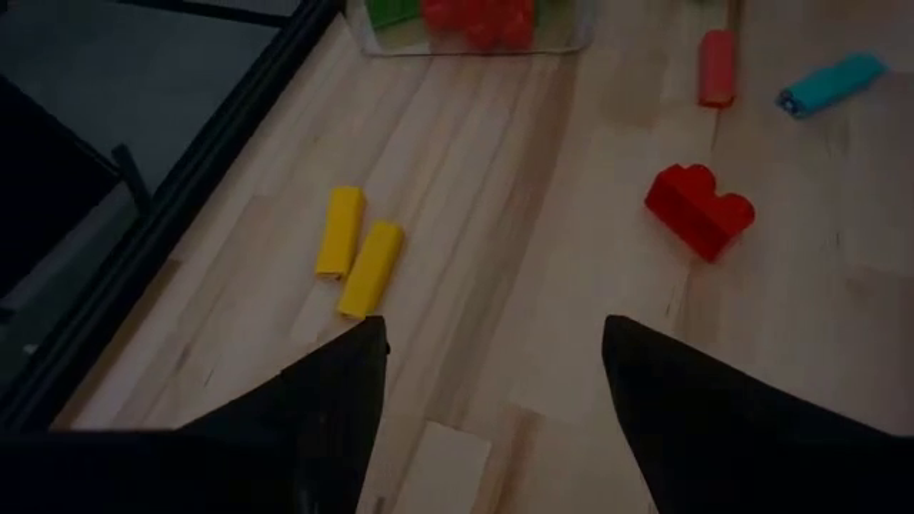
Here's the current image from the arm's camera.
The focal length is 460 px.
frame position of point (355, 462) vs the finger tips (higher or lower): Lower
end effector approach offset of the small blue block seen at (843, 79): 28.6 cm
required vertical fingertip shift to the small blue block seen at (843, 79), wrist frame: Up: 6.7 cm
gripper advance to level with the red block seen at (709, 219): 19.2 cm
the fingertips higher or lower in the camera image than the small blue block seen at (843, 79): Lower
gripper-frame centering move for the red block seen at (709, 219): Right: 15.0 cm / down: 2.0 cm
